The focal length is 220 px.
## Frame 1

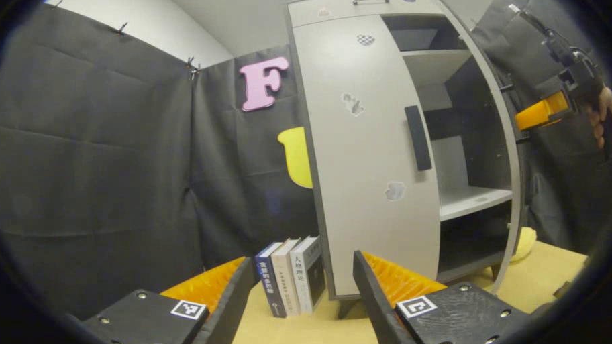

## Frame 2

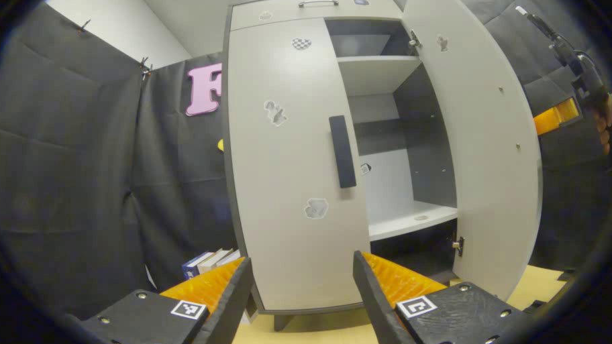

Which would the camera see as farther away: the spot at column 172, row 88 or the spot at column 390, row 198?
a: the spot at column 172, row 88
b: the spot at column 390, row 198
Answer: a
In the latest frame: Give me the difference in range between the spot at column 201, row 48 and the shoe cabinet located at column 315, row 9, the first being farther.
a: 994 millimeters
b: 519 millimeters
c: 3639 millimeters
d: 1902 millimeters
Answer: d
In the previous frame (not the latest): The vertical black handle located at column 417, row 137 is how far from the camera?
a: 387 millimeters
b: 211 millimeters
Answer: a
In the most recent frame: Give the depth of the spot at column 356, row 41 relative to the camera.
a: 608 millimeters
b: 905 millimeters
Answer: a
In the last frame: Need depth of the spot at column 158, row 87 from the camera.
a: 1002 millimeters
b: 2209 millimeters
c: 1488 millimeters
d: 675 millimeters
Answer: a
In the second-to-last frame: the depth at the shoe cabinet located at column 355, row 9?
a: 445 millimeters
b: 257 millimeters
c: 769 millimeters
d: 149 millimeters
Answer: a
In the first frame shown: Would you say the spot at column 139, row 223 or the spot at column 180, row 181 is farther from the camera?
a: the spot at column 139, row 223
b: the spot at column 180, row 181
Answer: b
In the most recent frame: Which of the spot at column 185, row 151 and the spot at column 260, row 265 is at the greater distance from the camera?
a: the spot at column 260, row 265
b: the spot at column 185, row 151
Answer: b
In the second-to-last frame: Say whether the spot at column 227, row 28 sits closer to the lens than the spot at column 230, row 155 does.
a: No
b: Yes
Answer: a
